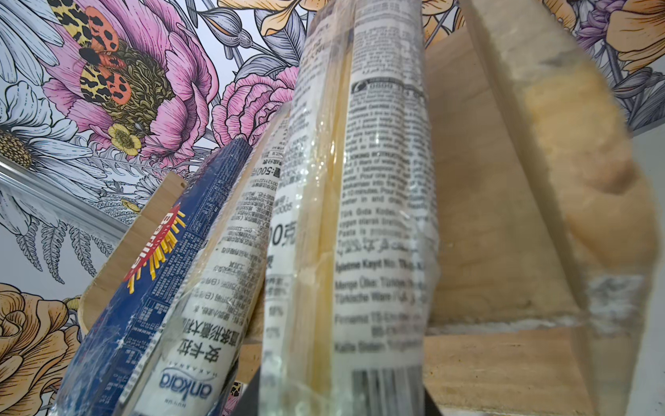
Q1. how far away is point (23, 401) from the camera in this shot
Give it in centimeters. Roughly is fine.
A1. 47

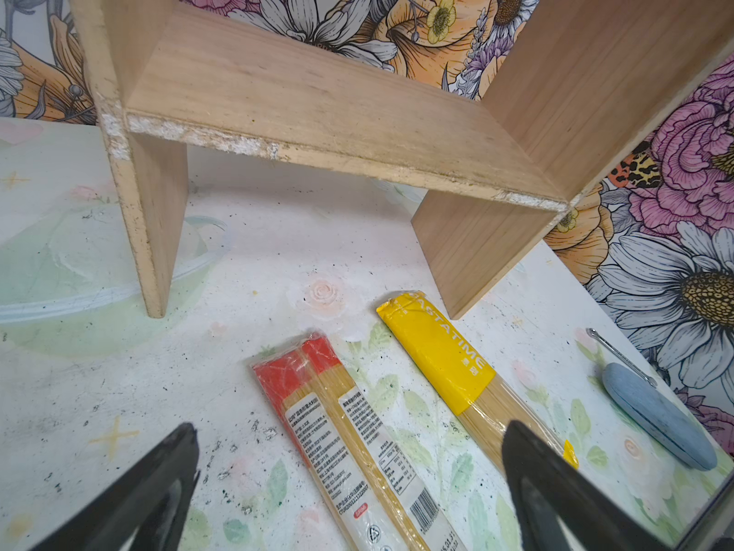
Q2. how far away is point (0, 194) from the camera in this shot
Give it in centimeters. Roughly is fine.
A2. 33

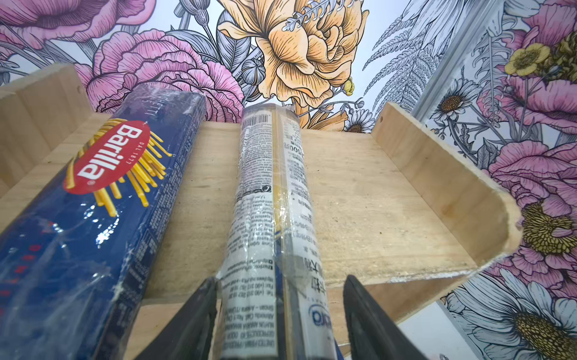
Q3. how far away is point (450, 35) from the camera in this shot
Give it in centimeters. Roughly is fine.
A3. 52

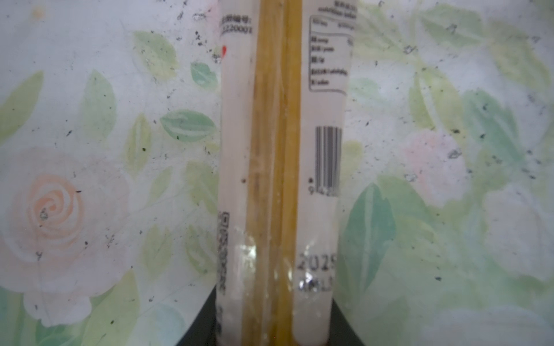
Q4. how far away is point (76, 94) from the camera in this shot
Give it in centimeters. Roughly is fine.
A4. 14

